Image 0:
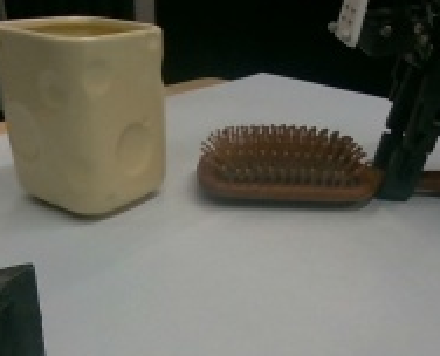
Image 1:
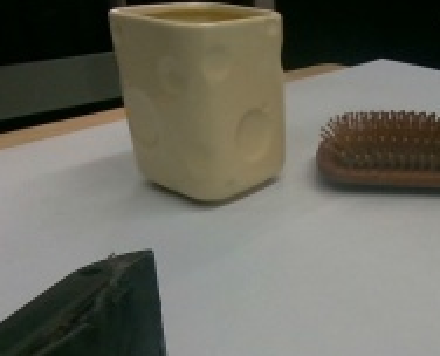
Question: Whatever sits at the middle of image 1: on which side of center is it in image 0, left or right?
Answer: left

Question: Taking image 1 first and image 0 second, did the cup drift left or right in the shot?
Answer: left

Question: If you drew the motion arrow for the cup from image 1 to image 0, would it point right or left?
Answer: left

